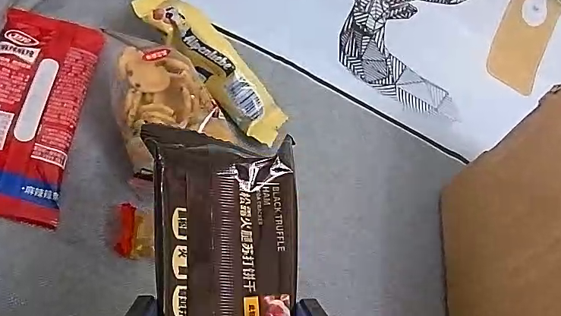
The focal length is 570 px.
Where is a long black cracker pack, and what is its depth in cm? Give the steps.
Pixel: (223, 275)
Opposite edges: (157, 297), (296, 294)
Size in the image = √((296 - 157)² + (297 - 294)²) = 139 px
Real size ≈ 3.6 cm
Distance from the camera = focal length · real size / size in the image = 570 · 3.6 / 139 = 14.8 cm
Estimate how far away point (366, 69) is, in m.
0.443
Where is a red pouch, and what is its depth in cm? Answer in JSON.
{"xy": [18, 115], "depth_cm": 27.4}
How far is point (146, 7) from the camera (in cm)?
32.5
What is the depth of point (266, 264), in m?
0.149
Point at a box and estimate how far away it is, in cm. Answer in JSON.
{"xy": [549, 229], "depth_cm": 26.9}
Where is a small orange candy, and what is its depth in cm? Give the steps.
Pixel: (136, 233)
Opposite edges: (133, 206), (133, 259)
Size in the image = 259 - 206 = 53 px
Real size ≈ 2.6 cm
Distance from the camera = focal length · real size / size in the image = 570 · 2.6 / 53 = 28.0 cm
